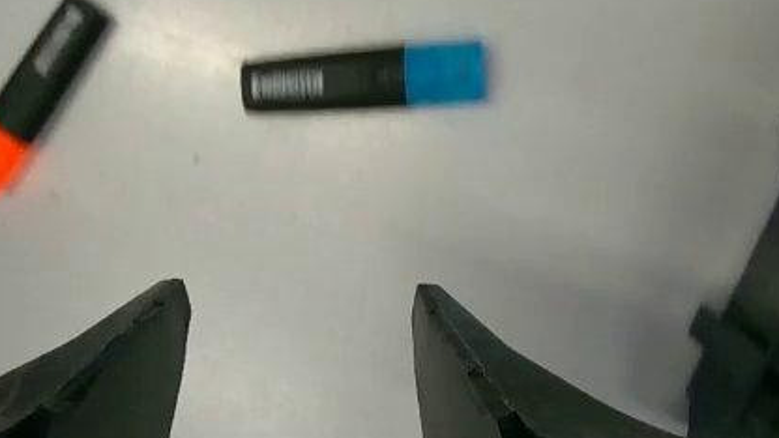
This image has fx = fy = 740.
The blue marker at 414,72 — how long is it?
Estimated 104mm.
Could you tell me whether the blue marker at 414,72 would fit into a gap 52mm wide? Reply YES or NO.
YES.
distance camera the blue marker at 414,72
That's 303mm.
